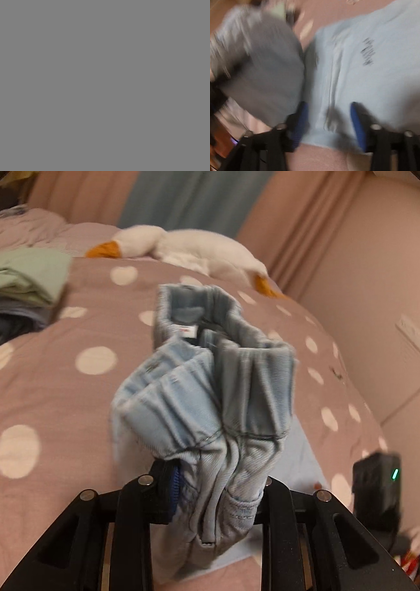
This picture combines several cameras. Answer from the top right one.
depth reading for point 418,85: 3 inches.
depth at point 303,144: 8 inches.
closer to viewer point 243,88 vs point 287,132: Point 287,132.
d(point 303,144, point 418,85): 9 inches.
